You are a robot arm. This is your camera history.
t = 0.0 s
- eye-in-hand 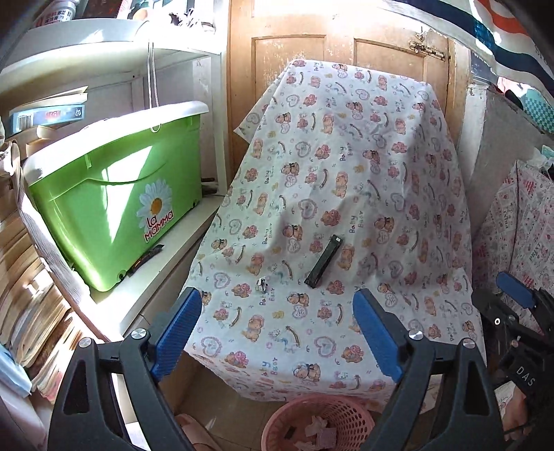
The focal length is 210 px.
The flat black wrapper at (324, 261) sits 36.9 cm from the camera.
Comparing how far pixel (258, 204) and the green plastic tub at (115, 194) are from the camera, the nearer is the green plastic tub at (115, 194).
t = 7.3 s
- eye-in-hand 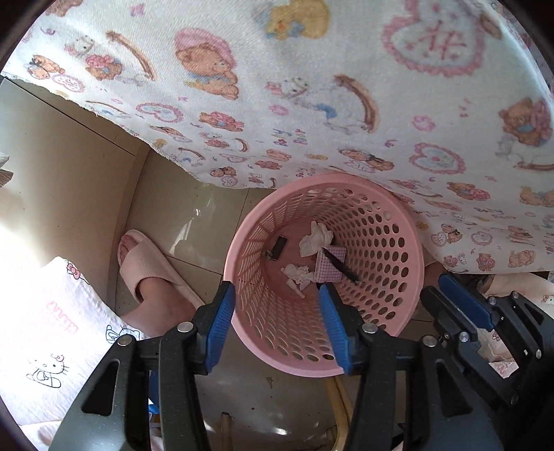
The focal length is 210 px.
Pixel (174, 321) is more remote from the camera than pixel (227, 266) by 10.1 cm.
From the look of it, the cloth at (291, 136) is 12.6 cm from the camera.
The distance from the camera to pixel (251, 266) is 32.1 cm.
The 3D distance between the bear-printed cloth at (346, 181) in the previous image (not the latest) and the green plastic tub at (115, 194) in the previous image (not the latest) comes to 39.5 cm.
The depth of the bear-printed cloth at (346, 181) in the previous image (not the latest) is 34.8 cm.
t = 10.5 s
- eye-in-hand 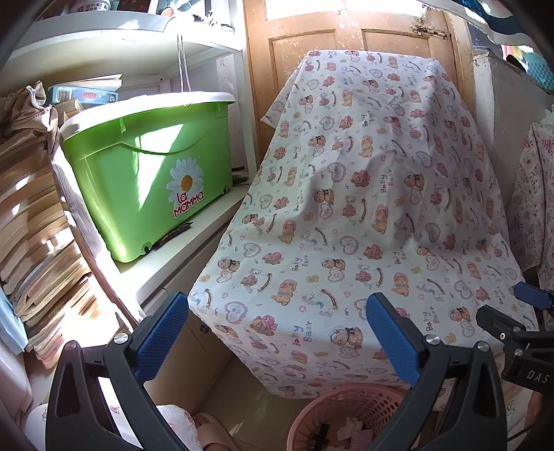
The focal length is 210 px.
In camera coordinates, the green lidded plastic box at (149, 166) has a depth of 31.5 cm.
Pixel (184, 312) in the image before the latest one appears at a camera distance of 35.5 cm.
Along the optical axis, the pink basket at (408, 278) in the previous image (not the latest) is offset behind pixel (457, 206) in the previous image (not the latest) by 10.9 cm.
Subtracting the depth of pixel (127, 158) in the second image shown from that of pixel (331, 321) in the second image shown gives -23.1 cm.
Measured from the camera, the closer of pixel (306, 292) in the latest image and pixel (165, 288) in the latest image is pixel (306, 292) in the latest image.
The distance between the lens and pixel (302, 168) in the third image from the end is 40.1 cm.
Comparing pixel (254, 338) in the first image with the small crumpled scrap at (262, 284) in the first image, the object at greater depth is the small crumpled scrap at (262, 284) in the first image.
